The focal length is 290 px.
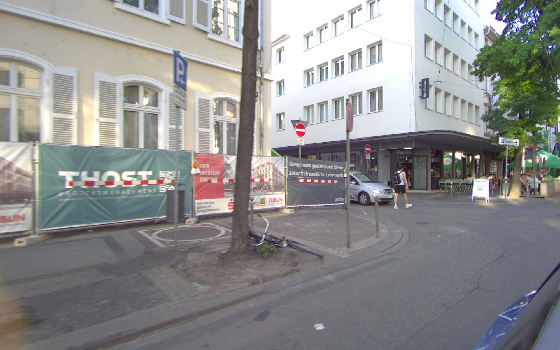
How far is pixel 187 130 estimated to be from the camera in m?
8.90

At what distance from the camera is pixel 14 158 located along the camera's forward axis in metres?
5.83

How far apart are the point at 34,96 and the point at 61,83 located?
64 cm

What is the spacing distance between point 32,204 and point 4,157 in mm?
1234

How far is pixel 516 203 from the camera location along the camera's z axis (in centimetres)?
1403

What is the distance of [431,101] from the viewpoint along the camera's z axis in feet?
65.2

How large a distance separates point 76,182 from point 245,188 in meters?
4.12

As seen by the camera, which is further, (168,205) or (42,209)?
(42,209)

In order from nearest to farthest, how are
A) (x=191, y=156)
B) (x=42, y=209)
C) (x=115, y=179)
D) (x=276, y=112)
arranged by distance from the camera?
1. (x=42, y=209)
2. (x=115, y=179)
3. (x=191, y=156)
4. (x=276, y=112)

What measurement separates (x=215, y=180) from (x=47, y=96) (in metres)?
4.47

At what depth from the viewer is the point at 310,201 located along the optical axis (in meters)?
11.3

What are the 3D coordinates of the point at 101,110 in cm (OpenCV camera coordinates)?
(-447, -149, 739)

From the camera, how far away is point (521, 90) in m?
16.9

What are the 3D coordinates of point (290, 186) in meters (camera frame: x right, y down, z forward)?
(0.51, 0.52, 10.63)

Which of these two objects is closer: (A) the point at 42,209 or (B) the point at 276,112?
(A) the point at 42,209

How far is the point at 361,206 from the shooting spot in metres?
12.6

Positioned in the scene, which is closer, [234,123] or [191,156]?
[191,156]

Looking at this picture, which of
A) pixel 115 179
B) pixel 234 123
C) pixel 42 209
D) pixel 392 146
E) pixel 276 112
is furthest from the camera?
pixel 276 112

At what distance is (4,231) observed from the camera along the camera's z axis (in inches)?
236

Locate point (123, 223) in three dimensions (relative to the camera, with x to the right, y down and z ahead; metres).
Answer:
(-4.03, 1.31, 7.63)

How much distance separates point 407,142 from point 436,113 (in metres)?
3.36

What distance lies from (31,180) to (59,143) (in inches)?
38.6

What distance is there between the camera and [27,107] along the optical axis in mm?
6677
